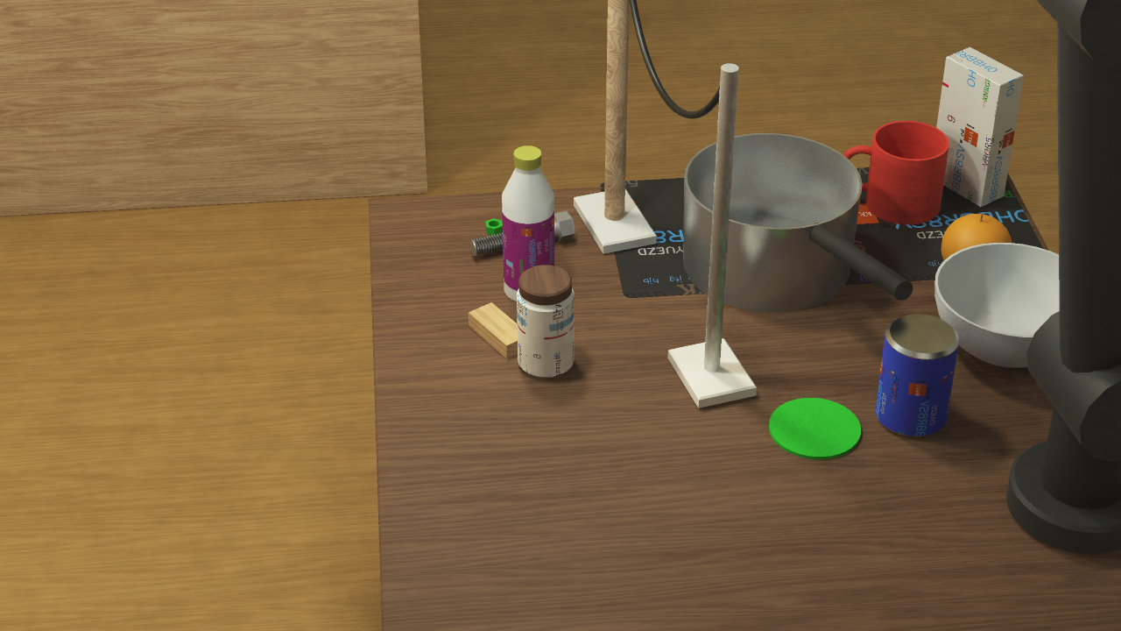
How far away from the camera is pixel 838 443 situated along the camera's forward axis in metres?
1.962

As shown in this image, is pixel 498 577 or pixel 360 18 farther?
pixel 360 18

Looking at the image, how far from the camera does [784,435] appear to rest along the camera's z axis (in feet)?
6.474

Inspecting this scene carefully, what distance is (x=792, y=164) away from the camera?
7.385 ft

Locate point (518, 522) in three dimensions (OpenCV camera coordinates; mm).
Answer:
(-42, 203, 1874)

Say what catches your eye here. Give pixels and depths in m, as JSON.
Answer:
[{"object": "block", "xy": [495, 329], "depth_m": 2.095}, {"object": "nut", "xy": [494, 227], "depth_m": 2.267}]

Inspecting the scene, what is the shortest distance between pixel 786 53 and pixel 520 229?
1.957 metres

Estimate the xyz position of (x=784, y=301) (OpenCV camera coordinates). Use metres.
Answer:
(0.251, -0.016, 2.139)

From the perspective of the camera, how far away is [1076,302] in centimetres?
170.2

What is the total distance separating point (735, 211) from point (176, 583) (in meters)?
1.002

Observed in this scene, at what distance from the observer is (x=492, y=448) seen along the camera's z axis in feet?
6.441

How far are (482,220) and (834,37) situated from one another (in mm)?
1882

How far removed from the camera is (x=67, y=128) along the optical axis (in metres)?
3.359

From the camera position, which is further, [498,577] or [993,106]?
[993,106]

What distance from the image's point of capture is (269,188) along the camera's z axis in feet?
11.399

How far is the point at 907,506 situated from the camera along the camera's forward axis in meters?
1.893

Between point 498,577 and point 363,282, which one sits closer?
point 498,577

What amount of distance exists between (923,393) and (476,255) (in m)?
0.566
